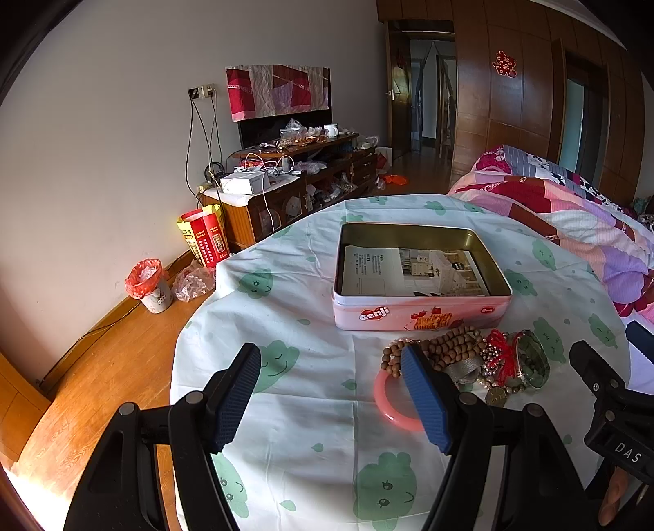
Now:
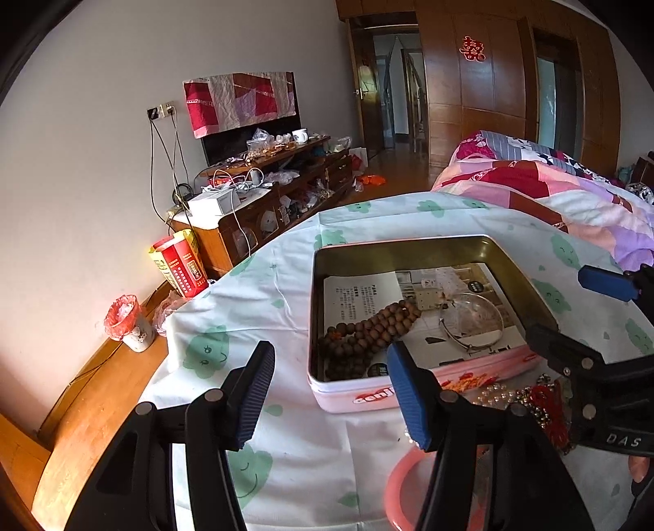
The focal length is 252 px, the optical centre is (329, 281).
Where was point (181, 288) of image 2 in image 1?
[204, 258]
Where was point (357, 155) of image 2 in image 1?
[382, 154]
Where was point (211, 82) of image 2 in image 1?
[252, 70]
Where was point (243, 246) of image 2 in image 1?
[268, 226]
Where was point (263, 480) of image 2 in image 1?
[291, 365]
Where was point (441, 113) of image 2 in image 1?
[468, 123]
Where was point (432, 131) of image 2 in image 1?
[458, 140]
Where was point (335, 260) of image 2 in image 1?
[356, 234]
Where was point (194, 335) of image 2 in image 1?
[245, 274]
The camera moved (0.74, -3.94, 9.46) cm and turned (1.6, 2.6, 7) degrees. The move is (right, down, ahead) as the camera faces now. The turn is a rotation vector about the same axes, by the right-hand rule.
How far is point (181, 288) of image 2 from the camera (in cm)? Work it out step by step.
In image 1: (204, 258)
Lens distortion: too large to triangulate
Estimated depth ≈ 112.5 cm
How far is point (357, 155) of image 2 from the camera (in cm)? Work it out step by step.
In image 1: (382, 154)
Lens distortion: too large to triangulate
Estimated depth ≈ 254.1 cm
